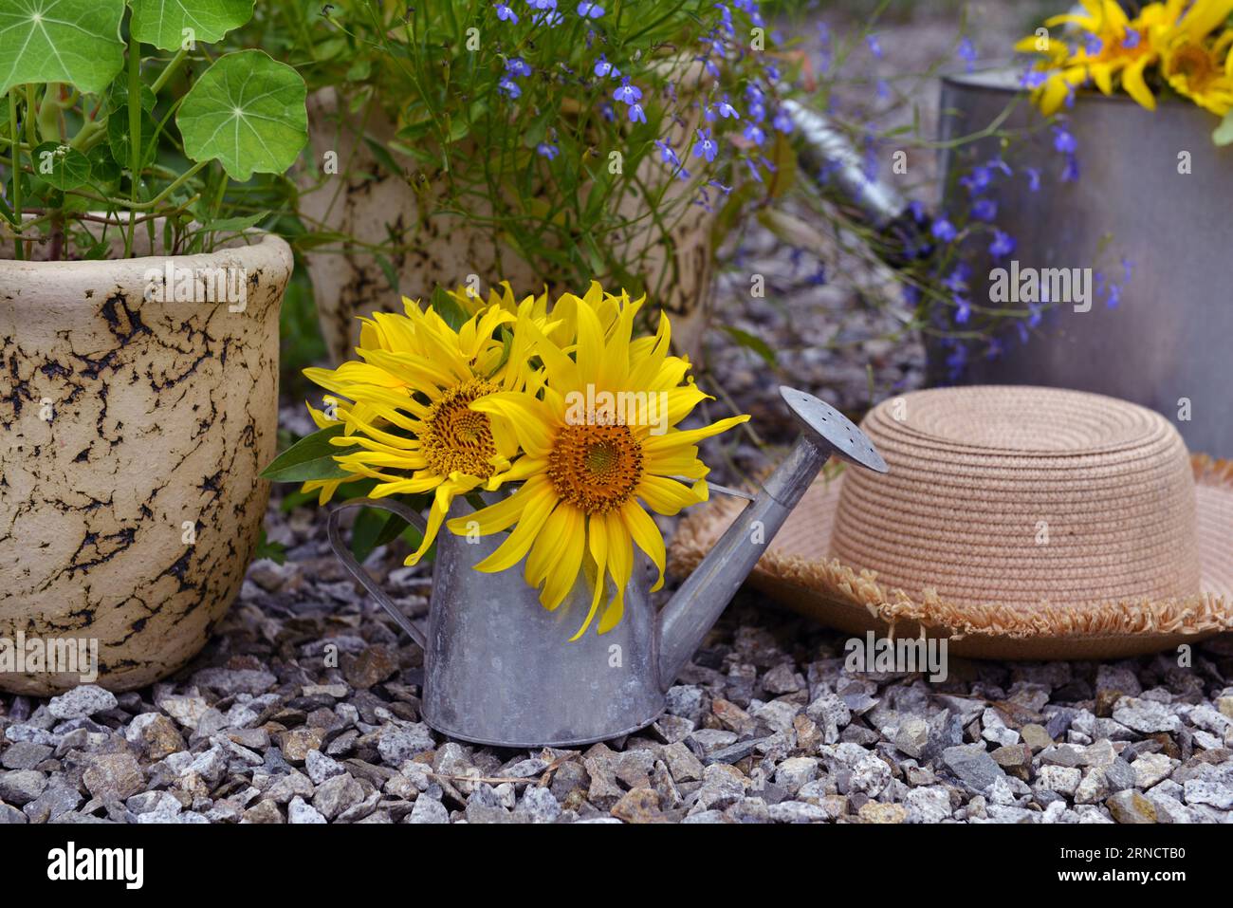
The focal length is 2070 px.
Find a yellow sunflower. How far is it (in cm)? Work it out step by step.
Pixel: (595, 459)
Edge pixels: (547, 607), (639, 301)
Size in pixels = √((639 − 547)² + (607 − 301)²) = 320 px
Physical size ≈ 13.7 cm
Distance from the camera = focal length × physical size ÷ size in pixels = 2070 × 13.7 ÷ 320 = 88.6 cm
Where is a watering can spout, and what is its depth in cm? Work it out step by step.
Pixel: (756, 527)
Edge pixels: (660, 680), (839, 414)
Size in pixels = √((839 − 660)² + (680 − 414)²) = 321 px
Physical size ≈ 14.9 cm
Distance from the camera = focal length × physical size ÷ size in pixels = 2070 × 14.9 ÷ 321 = 96.1 cm
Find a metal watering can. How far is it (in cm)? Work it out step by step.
Pixel: (591, 674)
Edge pixels: (423, 694), (882, 472)
Size in pixels = √((882 − 423)² + (694 − 472)²) = 510 px
Physical size ≈ 23.1 cm
Distance from the camera = focal length × physical size ÷ size in pixels = 2070 × 23.1 ÷ 510 = 93.8 cm
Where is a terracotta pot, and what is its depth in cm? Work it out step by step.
Pixel: (461, 237)
Edge pixels: (303, 211), (709, 263)
Size in pixels = √((709 − 303)² + (263 − 211)²) = 409 px
Physical size ≈ 22.5 cm
Distance from the camera = focal length × physical size ÷ size in pixels = 2070 × 22.5 ÷ 409 = 113.9 cm
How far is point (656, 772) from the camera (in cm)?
92.1
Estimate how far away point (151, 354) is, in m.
0.924
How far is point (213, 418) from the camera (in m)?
0.951
